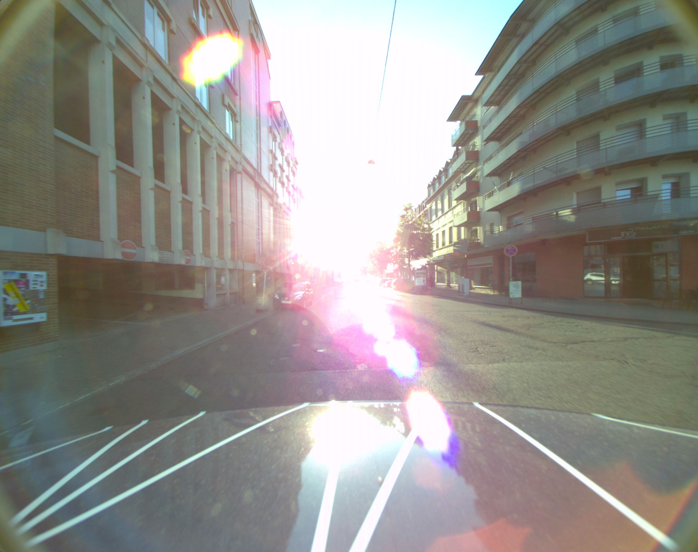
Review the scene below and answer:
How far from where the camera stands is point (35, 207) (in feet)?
16.9

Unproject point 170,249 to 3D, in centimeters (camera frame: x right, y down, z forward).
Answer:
(-674, -108, 917)

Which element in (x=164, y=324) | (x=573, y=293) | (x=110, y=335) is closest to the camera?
(x=110, y=335)

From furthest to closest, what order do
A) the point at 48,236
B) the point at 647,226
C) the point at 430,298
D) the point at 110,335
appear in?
1. the point at 430,298
2. the point at 647,226
3. the point at 110,335
4. the point at 48,236

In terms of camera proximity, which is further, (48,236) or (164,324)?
(164,324)

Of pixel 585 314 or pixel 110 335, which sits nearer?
pixel 110 335

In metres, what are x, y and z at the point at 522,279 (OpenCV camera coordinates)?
(12.21, 0.03, 17.39)

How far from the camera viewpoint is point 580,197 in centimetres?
1369

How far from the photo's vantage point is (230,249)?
13.4 metres

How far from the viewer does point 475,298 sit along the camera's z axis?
18073mm

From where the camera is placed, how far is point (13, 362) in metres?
4.77

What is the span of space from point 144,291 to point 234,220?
18.8ft

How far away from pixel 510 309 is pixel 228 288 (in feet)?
49.4

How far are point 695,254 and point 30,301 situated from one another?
23678 millimetres

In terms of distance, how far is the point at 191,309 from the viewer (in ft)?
39.4

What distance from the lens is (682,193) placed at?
1161 cm

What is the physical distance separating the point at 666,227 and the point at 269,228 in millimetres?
22908

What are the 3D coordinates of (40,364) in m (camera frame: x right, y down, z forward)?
(-6.42, 1.77, 5.07)

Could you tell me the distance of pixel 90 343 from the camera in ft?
21.0

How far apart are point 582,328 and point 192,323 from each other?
45.0ft

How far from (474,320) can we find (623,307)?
338 inches

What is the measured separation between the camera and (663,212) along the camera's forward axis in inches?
422

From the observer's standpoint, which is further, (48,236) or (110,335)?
(110,335)
